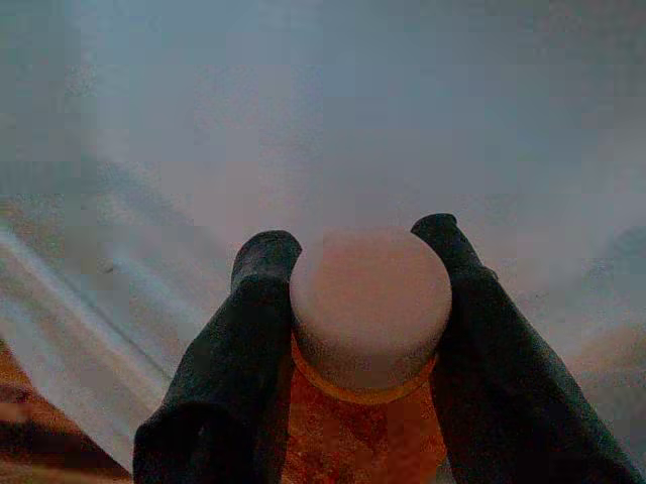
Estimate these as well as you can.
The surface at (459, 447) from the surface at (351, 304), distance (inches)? 1.2 inches
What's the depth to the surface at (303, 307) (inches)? 2.7 inches
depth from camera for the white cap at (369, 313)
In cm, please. 6.5 centimeters
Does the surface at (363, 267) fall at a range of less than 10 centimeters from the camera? Yes
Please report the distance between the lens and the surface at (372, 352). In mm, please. 64 millimeters
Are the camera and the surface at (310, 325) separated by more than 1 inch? Yes
